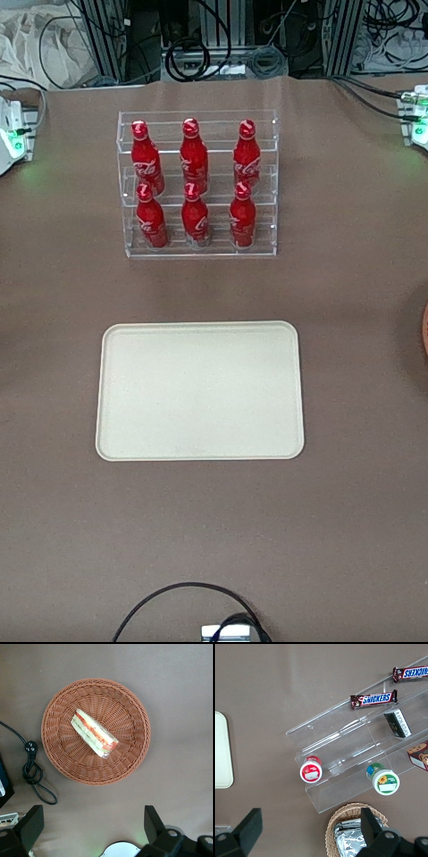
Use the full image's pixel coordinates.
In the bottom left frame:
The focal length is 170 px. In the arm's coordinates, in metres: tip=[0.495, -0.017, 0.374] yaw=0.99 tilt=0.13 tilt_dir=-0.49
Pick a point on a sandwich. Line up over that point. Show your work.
Sandwich: at (95, 734)
Spot straight below the gripper: (100, 744)
Gap right in the picture ≈ -0.015 m
Gap up in the picture ≈ 0.020 m
Picture right, in the arm's axes = (cos(yaw), sin(yaw)) = (cos(0.99), sin(0.99)) = (0.549, 0.836)
Picture up, in the arm's axes = (-sin(yaw), cos(yaw)) = (-0.836, 0.549)
Move = gap right · picture right + gap up · picture up = -0.015 · (0.549, 0.836) + 0.020 · (-0.836, 0.549) = (-0.025, -0.002) m
New position = tip + move = (0.495, -0.017) + (-0.025, -0.002) = (0.470, -0.019) m
Length of the move = √((-0.025)² + (-0.002)²) = 0.025 m
Already lined up (within 0.02 m)? 0.025 ≥ 0.02, so no
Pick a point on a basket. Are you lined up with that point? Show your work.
Basket: at (63, 757)
Spot straight below the gripper: (100, 744)
Gap right in the picture ≈ -0.117 m
Gap up in the picture ≈ -0.062 m
Picture right, in the arm's axes = (cos(yaw), sin(yaw)) = (cos(0.99), sin(0.99)) = (0.549, 0.836)
Picture up, in the arm's axes = (-sin(yaw), cos(yaw)) = (-0.836, 0.549)
Move = gap right · picture right + gap up · picture up = -0.117 · (0.549, 0.836) + (-0.062) · (-0.836, 0.549) = (-0.012, -0.132) m
New position = tip + move = (0.495, -0.017) + (-0.012, -0.132) = (0.483, -0.149) m
Length of the move = √((-0.012)² + (-0.132)²) = 0.133 m
Lined up (within 0.02 m)? 0.133 ≥ 0.02, so no
